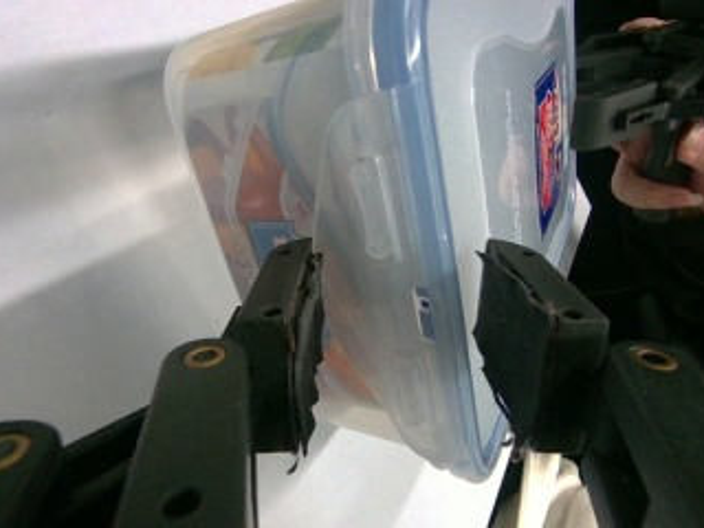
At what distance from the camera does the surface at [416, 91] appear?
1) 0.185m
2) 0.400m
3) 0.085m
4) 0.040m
3
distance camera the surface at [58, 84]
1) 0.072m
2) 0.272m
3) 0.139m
3
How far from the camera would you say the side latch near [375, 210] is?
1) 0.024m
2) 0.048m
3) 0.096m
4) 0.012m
3
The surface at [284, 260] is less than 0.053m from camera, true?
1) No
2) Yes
1
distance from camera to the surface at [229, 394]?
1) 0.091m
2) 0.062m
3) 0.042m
2
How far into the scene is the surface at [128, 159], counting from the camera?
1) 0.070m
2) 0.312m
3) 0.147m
3
